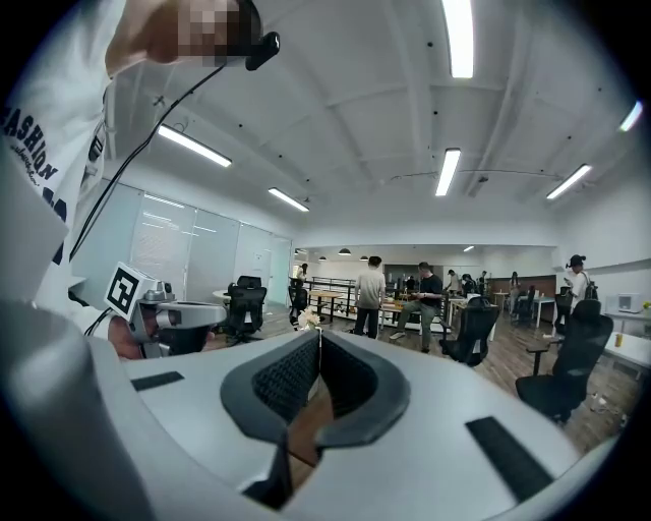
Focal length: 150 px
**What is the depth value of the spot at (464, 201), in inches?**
Close to 111.6in.

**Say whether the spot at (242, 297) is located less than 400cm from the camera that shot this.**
Yes.

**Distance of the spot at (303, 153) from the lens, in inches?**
Approximately 111.0in.

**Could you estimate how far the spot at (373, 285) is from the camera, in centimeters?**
About 231.6cm.

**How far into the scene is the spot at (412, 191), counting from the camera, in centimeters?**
Estimated at 350.1cm.

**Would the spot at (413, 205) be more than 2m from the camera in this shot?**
Yes.

